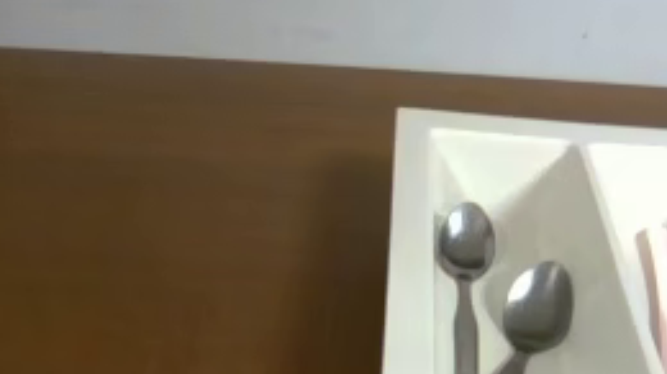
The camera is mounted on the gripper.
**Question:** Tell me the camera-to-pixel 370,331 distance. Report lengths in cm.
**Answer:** Pixel 370,331 sits about 37.2 cm away.

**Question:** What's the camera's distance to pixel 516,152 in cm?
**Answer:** 43.5 cm from the camera.

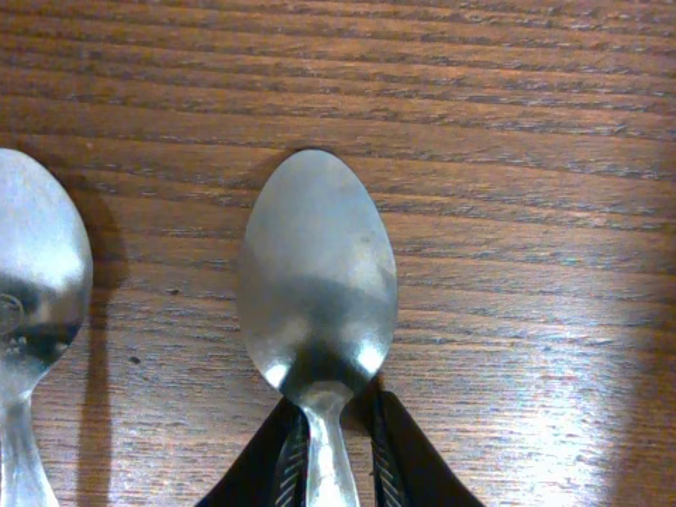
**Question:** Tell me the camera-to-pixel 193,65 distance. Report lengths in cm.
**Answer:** Pixel 193,65 sits about 8.1 cm away.

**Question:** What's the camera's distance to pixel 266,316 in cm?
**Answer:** 8.6 cm from the camera.

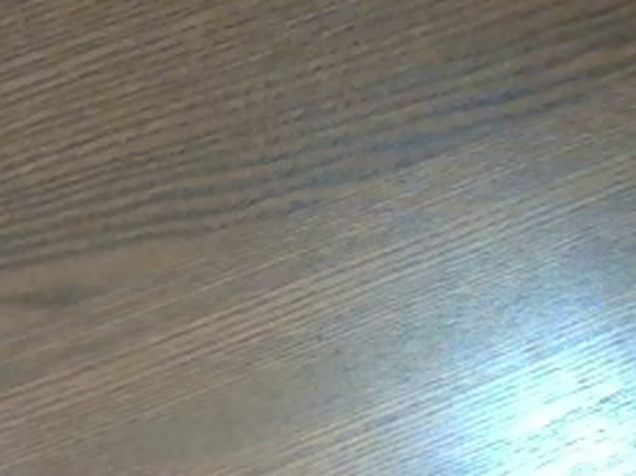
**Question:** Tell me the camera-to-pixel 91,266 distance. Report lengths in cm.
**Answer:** Pixel 91,266 sits about 25.3 cm away.

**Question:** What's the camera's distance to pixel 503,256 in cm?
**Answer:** 26.8 cm from the camera.

